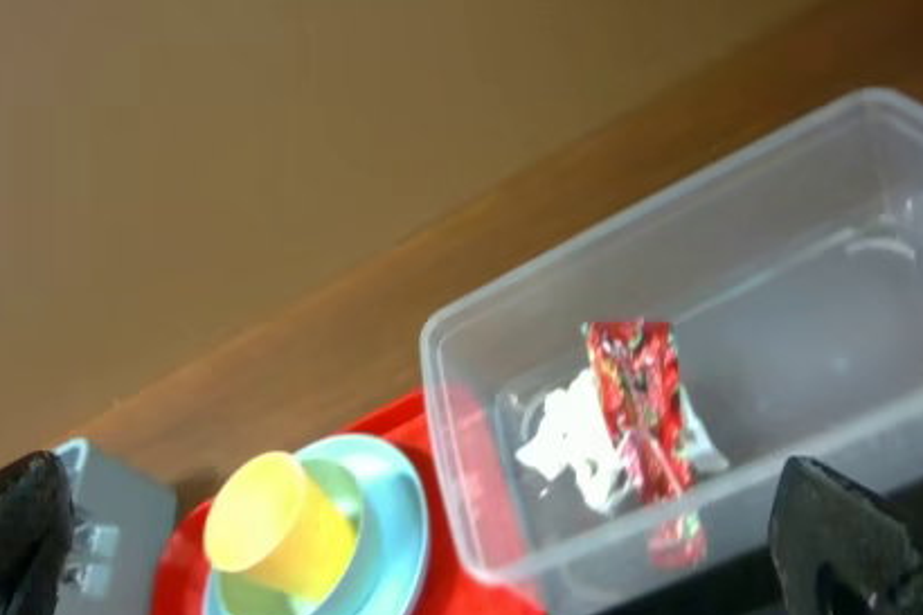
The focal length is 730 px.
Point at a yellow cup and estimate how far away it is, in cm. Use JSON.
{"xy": [280, 539], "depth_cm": 42.7}
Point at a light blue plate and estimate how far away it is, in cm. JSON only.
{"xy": [361, 451], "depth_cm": 54.5}
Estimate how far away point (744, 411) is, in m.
0.43
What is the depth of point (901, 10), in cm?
59.0
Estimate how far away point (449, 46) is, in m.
0.62
